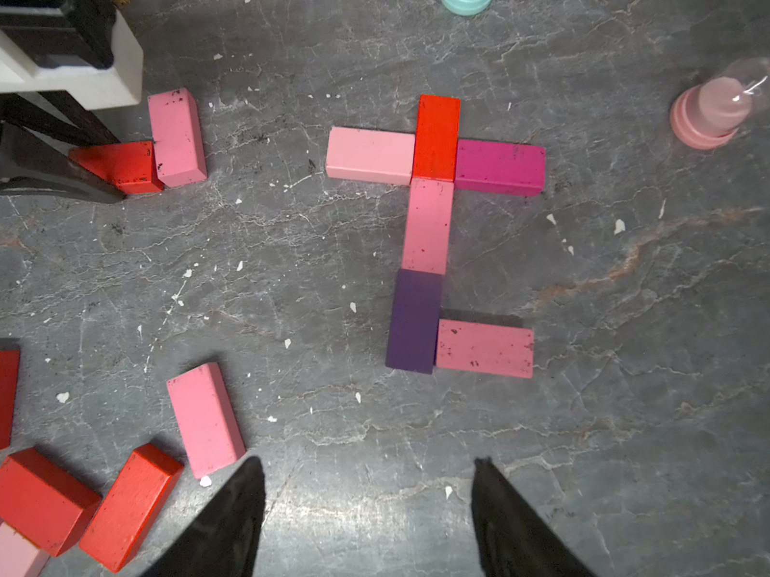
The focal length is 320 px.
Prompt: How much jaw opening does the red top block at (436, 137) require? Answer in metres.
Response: The red top block at (436, 137): about 0.029 metres.

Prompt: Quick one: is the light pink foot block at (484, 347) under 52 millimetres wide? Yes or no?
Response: yes

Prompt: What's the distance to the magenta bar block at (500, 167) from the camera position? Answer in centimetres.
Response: I'd say 22.1 centimetres.

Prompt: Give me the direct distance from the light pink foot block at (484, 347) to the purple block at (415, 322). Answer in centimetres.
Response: About 4.6 centimetres, straight-line.

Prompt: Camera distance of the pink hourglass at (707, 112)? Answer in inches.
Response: Roughly 8.7 inches.

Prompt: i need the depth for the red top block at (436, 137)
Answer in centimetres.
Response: Depth: 22.4 centimetres.

